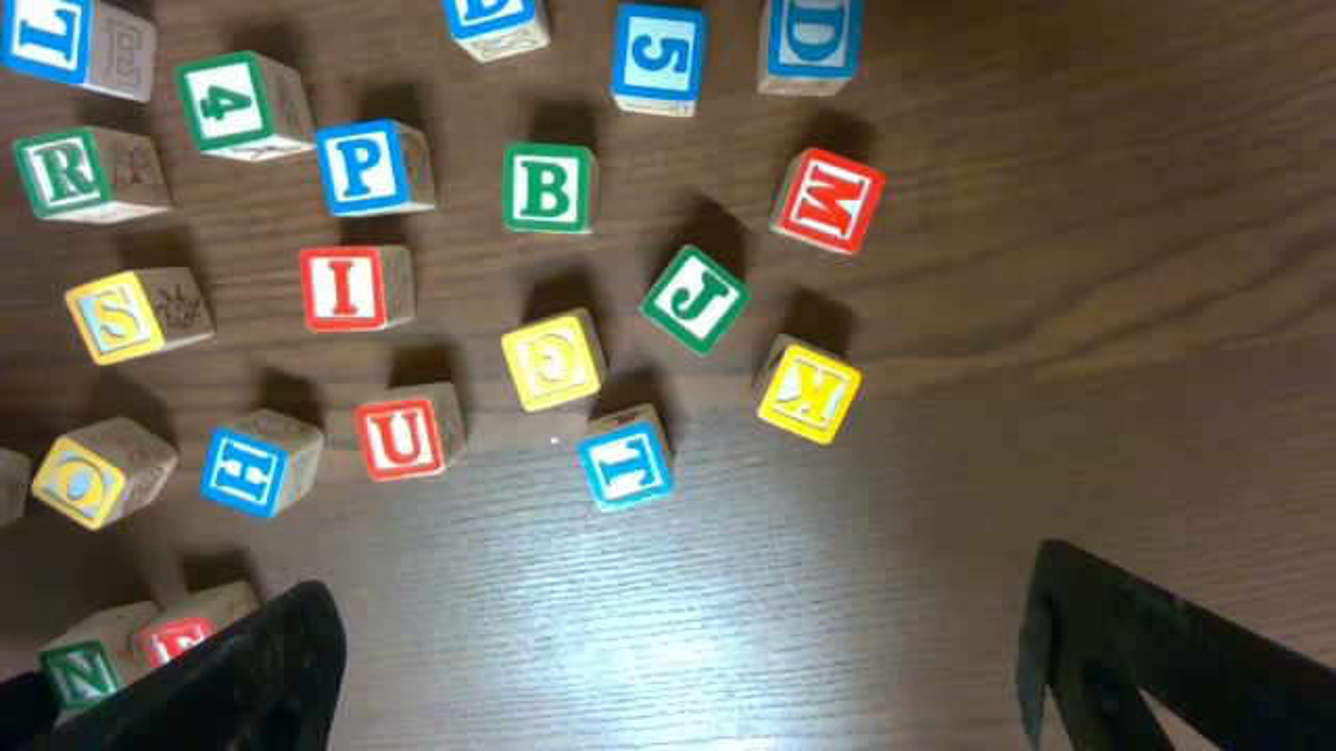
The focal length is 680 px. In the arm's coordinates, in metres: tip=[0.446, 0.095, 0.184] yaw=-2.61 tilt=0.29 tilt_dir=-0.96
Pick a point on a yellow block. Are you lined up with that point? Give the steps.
Yellow block: pixel (109, 303)
Where the gripper would land: (675, 393)
Gap right in the image ≈ -0.214 m
Gap up in the image ≈ 0.037 m
Image right, in the arm's axes = (cos(yaw), sin(yaw)) = (cos(-2.61), sin(-2.61)) = (-0.862, -0.507)
Image up, in the arm's axes = (-sin(yaw), cos(yaw)) = (0.507, -0.862)
Move = gap right × image right + gap up × image up = -0.214 × (-0.862, -0.507) + 0.037 × (0.507, -0.862) = (0.203, 0.077) m
Goal = tip + move = (0.446, 0.095) + (0.203, 0.077) = (0.649, 0.172) m
Length of the move = √(0.203² + 0.077²) = 0.217 m
Lined up (within 0.02 m)? 0.217 ≥ 0.02, so no
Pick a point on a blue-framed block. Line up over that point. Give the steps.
Blue-framed block: pixel (660, 94)
Where the gripper would land: (675, 393)
Gap right in the image ≈ -0.006 m
Gap up in the image ≈ 0.110 m
Image right, in the arm's axes = (cos(yaw), sin(yaw)) = (cos(-2.61), sin(-2.61)) = (-0.862, -0.507)
Image up, in the arm's axes = (-sin(yaw), cos(yaw)) = (0.507, -0.862)
Move = gap right × image right + gap up × image up = -0.006 × (-0.862, -0.507) + 0.110 × (0.507, -0.862) = (0.061, -0.092) m
Goal = tip + move = (0.446, 0.095) + (0.061, -0.092) = (0.507, 0.003) m
Length of the move = √(0.061² + (-0.092)²) = 0.110 m
Lined up before moving (within 0.02 m)? 0.110 ≥ 0.02, so no
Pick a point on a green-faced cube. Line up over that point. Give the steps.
Green-faced cube: pixel (243, 94)
Where the gripper would land: (675, 393)
Gap right in the image ≈ -0.154 m
Gap up in the image ≈ 0.111 m
Image right, in the arm's axes = (cos(yaw), sin(yaw)) = (cos(-2.61), sin(-2.61)) = (-0.862, -0.507)
Image up, in the arm's axes = (-sin(yaw), cos(yaw)) = (0.507, -0.862)
Move = gap right × image right + gap up × image up = -0.154 × (-0.862, -0.507) + 0.111 × (0.507, -0.862) = (0.189, -0.018) m
Goal = tip + move = (0.446, 0.095) + (0.189, -0.018) = (0.635, 0.077) m
Length of the move = √(0.189² + (-0.018)²) = 0.190 m
Lined up before moving (within 0.02 m)? 0.190 ≥ 0.02, so no
